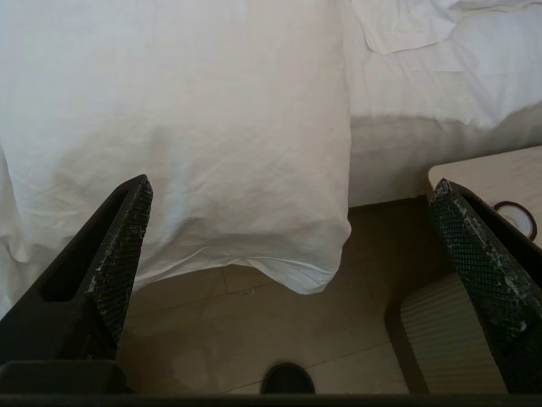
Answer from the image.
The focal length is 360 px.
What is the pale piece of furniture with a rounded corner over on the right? It looks like a light wooden nightstand.
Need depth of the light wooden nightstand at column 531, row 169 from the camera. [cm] roughly 47.3 centimetres
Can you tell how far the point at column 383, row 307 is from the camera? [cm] roughly 84.4 centimetres
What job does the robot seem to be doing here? Possibly making a bed
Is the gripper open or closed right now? The gripper is open, with its two fingers spread wide apart.
